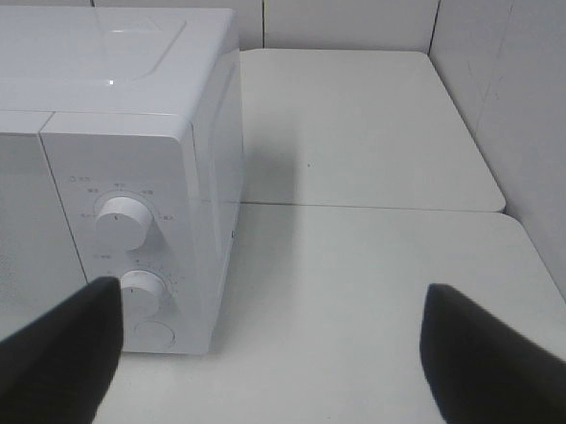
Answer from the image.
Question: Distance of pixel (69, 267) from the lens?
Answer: 380mm

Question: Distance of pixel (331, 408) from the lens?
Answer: 427mm

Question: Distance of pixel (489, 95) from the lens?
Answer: 723mm

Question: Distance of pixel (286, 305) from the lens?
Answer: 513mm

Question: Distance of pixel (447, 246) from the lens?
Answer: 584mm

